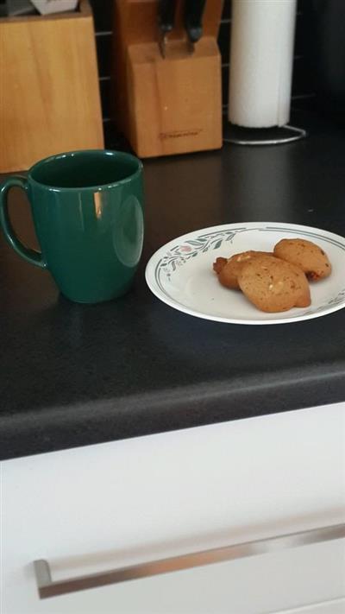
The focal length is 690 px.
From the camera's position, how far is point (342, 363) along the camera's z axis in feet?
1.74

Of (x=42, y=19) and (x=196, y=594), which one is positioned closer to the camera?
(x=196, y=594)

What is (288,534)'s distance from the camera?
62cm

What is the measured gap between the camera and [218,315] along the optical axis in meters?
0.58

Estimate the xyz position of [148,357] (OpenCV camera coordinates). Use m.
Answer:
(-0.02, 0.04, 0.55)

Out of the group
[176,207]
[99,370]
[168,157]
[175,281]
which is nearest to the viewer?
[99,370]

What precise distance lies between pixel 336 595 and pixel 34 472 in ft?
1.17

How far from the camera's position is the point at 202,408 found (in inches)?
20.0

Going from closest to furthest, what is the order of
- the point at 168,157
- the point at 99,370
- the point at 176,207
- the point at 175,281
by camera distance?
the point at 99,370 → the point at 175,281 → the point at 176,207 → the point at 168,157

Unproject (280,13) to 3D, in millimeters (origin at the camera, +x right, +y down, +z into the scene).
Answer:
(150, -406, 958)

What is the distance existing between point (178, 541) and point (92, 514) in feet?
0.28

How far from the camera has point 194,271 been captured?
0.65 meters

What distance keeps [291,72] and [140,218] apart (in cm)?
59

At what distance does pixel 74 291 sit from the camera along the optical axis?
621 millimetres

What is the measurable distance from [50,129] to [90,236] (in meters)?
0.38

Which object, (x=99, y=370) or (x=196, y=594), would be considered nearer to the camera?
(x=99, y=370)

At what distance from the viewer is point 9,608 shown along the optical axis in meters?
0.60

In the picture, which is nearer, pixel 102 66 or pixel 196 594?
pixel 196 594

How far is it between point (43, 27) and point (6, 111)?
0.38 ft

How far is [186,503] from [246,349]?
138 millimetres

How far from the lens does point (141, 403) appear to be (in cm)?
50

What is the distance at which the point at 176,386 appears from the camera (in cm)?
51

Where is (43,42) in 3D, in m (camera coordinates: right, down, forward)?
(-0.16, -0.33, 0.86)
